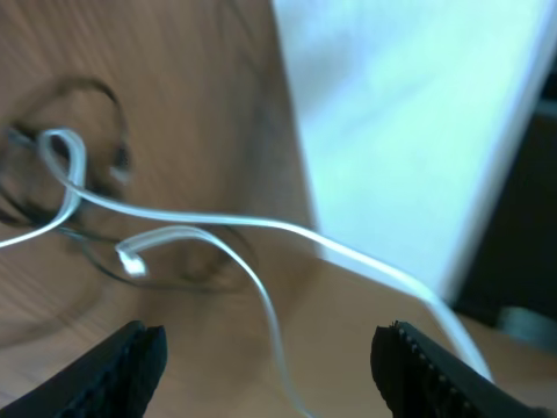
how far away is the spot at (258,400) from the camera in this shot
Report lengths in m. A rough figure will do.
~1.01 meters.

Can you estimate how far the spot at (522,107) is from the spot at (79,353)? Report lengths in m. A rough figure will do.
~0.67 meters.

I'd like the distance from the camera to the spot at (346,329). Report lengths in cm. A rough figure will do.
~107 centimeters.

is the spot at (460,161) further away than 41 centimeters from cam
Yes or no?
Yes.

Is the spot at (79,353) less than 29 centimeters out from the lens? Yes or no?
No.

